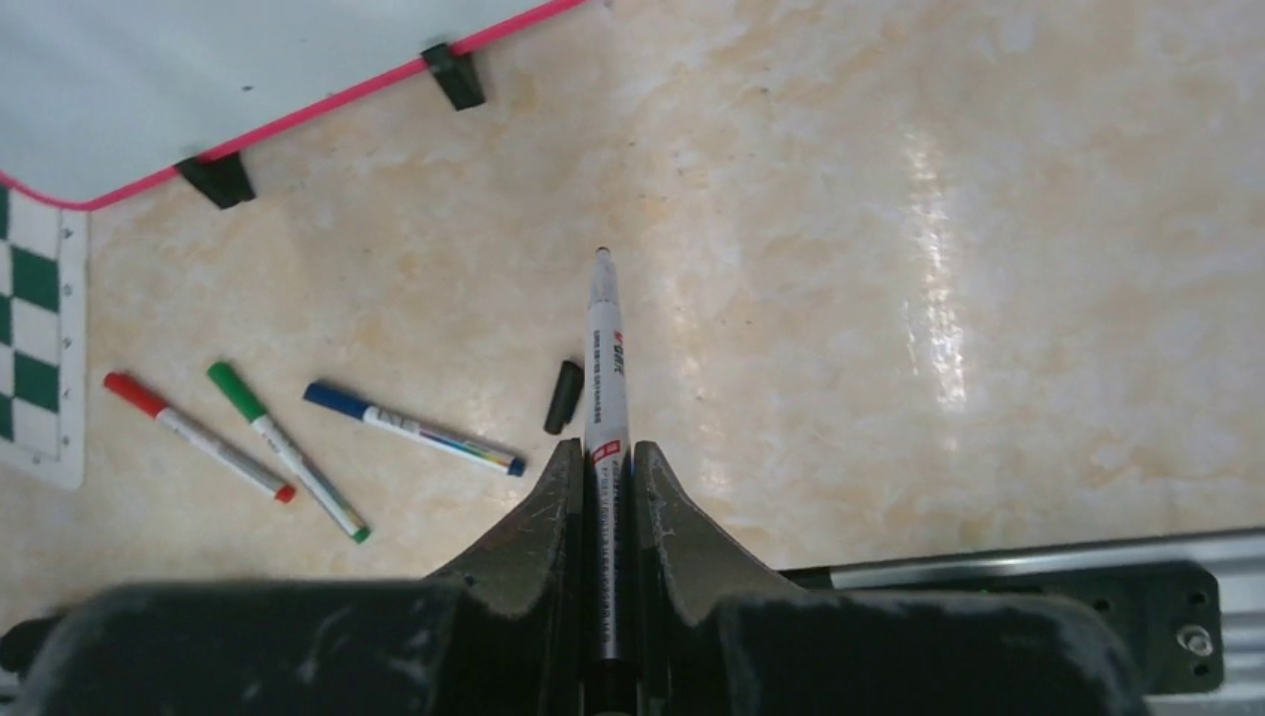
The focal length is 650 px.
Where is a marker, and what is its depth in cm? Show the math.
Pixel: (221, 373)
Edges: (213, 364), (364, 539)
Apparent size = sqrt((364 - 213)^2 + (539 - 364)^2) = 231 px
Actual size: about 14.1 cm
Distance from the camera = focal length * actual size / apparent size = 650 * 14.1 / 231 = 39.7 cm
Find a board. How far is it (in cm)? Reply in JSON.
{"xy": [41, 230], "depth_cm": 39.7}
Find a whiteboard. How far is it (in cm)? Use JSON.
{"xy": [142, 81], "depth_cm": 29.6}
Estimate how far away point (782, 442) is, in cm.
33.9
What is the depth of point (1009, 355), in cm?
30.5
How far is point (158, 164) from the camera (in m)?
0.339
